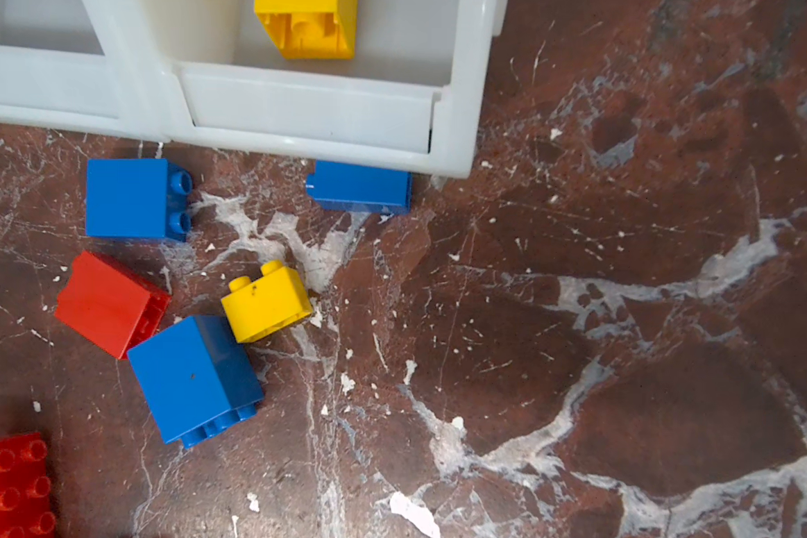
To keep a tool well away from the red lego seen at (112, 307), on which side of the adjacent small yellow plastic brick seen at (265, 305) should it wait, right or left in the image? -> right
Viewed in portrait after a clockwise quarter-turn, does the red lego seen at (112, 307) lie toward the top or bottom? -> top
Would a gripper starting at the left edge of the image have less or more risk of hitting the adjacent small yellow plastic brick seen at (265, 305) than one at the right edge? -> more
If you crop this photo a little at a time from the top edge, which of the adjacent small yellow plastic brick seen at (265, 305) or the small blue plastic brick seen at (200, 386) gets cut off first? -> the adjacent small yellow plastic brick
